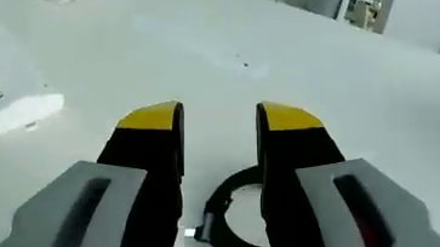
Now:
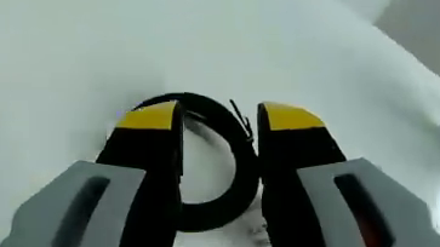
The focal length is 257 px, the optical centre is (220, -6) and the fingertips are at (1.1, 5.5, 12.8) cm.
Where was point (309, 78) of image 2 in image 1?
[376, 128]
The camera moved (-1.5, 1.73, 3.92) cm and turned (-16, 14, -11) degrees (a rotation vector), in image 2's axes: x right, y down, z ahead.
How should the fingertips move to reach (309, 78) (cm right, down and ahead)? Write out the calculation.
In image 1: (376, 128)
Lens distortion: too large to triangulate
Estimated depth ≈ 32.7 cm
Right of the camera ≈ 12.3 cm
Down from the camera ≈ 11.6 cm
From the fingertips = (right, down, depth) − fingertips = (12.3, 11.6, 32.7) − (1.1, 5.5, 12.8) = (11.2, 6.1, 19.9) cm
Would closing now pinch that exact spot? no
